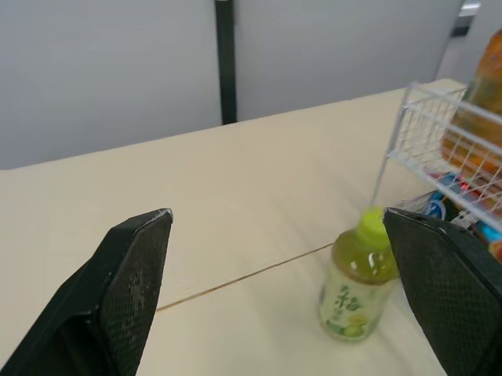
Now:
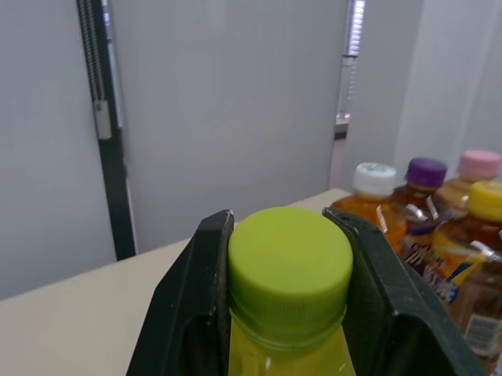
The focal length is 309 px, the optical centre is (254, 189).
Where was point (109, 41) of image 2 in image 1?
out of view
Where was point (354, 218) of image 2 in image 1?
on the gripper
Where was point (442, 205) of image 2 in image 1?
out of view
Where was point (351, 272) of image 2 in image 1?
on the gripper
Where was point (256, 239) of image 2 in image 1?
out of view
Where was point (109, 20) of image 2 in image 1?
out of view
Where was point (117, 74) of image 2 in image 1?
out of view
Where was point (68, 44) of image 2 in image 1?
out of view
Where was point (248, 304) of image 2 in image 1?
on the gripper
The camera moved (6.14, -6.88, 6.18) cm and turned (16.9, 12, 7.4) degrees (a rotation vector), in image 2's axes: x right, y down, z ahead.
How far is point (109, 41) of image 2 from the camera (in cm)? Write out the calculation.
In image 1: out of view, so can't triangulate
Depth by eye ~ 57.8 cm
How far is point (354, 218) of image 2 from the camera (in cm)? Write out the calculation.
In image 1: it moves with the camera, so can't triangulate
Depth by eye ~ 8.4 cm
